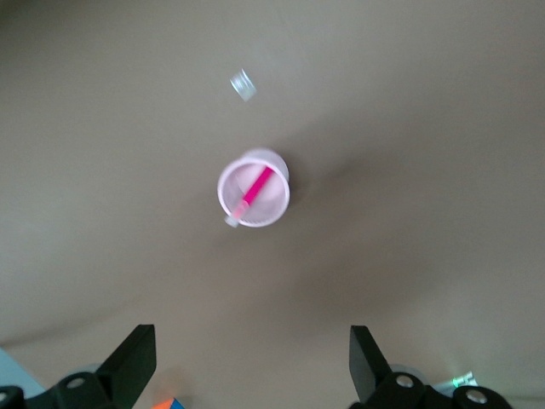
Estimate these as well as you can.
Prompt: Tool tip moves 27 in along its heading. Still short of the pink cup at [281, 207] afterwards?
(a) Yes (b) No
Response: (b)

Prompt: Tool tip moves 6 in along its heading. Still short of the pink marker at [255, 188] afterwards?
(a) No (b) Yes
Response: (b)

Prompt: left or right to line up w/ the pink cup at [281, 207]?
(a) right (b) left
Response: (a)

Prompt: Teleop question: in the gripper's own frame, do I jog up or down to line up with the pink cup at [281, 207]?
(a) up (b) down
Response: (a)

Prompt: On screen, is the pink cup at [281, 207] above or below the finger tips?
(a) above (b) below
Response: (a)

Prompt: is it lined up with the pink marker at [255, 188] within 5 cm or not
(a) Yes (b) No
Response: (b)

